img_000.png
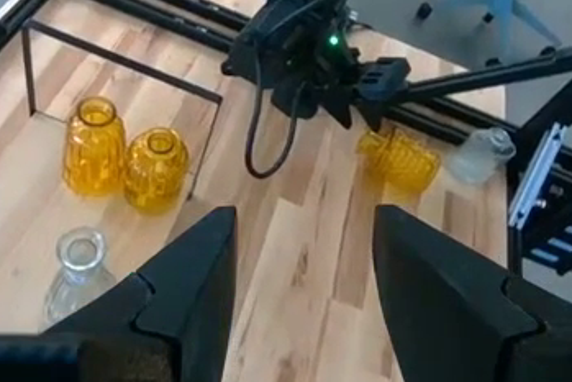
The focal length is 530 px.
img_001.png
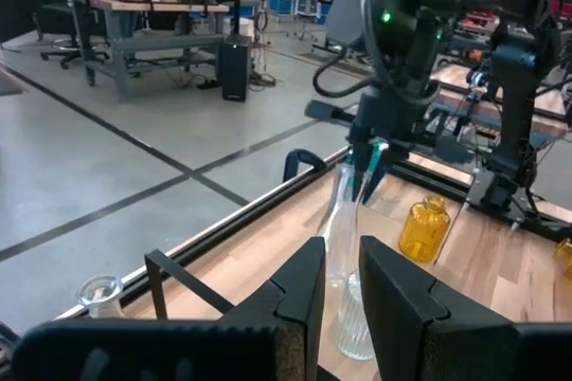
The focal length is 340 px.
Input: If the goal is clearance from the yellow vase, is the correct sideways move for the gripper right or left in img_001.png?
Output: Left
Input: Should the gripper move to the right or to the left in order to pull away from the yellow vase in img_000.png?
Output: Right
